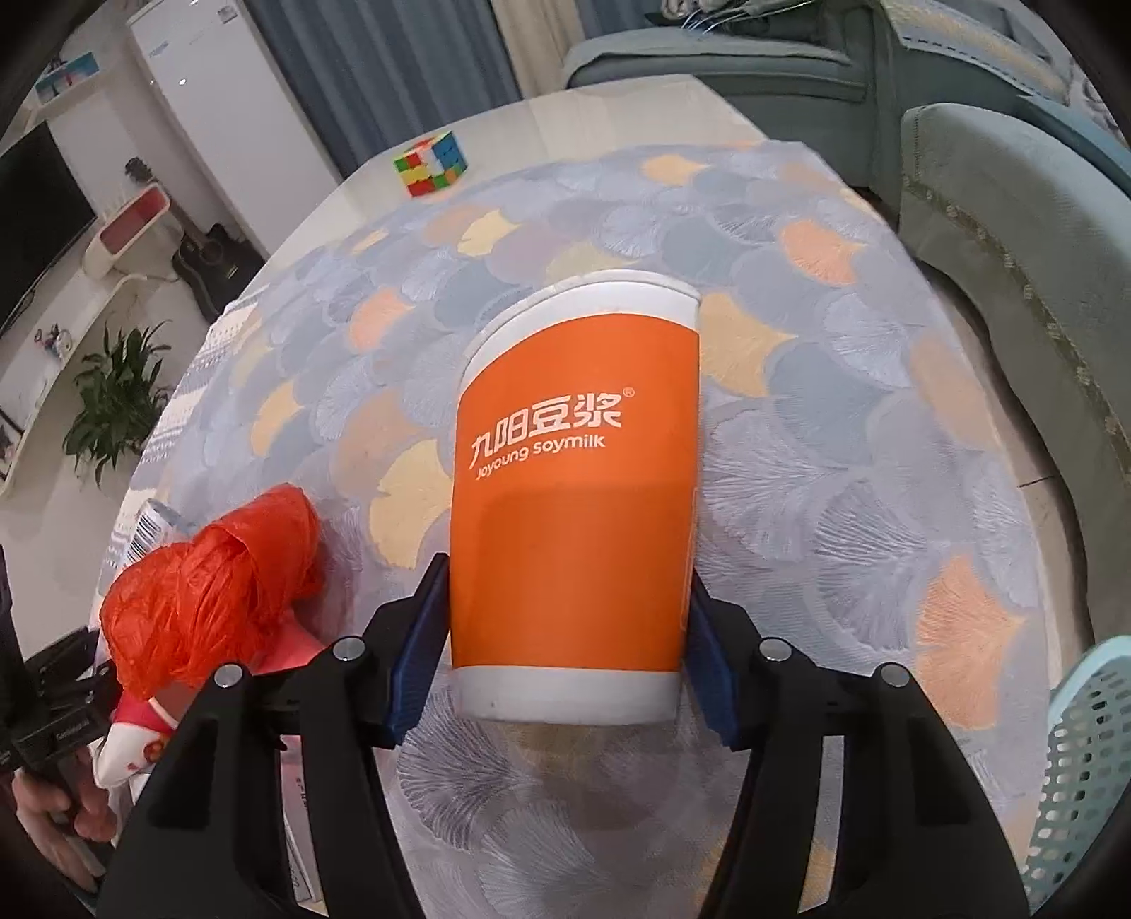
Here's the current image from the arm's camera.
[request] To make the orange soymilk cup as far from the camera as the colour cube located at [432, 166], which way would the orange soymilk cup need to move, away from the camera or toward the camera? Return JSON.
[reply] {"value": "away from the camera"}
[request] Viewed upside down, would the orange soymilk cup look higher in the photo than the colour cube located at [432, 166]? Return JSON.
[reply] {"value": "yes"}
